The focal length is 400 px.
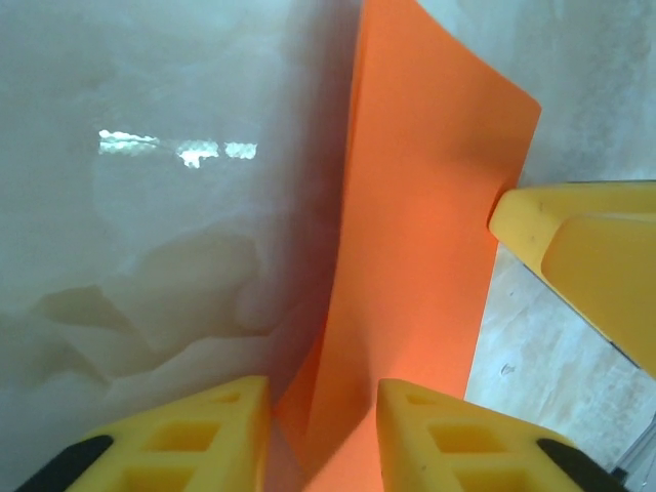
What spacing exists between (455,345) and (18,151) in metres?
0.138

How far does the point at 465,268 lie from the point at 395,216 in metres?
0.043

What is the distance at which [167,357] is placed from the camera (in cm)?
8.1

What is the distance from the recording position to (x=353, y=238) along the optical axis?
0.329 ft

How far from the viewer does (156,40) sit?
0.210 ft

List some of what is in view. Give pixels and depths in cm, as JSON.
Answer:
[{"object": "paper", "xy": [420, 205], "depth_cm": 11.3}]

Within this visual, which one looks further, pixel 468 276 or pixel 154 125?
pixel 468 276

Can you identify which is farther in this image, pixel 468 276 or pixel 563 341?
pixel 563 341

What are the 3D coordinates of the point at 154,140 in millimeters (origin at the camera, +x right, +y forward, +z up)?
(-28, 68, 18)

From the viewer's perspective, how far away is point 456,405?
75 mm

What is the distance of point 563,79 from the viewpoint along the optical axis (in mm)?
142

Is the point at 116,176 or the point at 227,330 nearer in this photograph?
the point at 116,176

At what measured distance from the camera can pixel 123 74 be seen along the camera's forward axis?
6.3cm

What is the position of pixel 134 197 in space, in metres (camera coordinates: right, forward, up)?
(-0.032, 0.069, 0.009)

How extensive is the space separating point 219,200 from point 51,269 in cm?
3.0

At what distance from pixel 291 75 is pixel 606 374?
0.336 m

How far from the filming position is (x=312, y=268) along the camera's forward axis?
0.098 metres

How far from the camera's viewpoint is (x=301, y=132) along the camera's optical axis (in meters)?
0.085
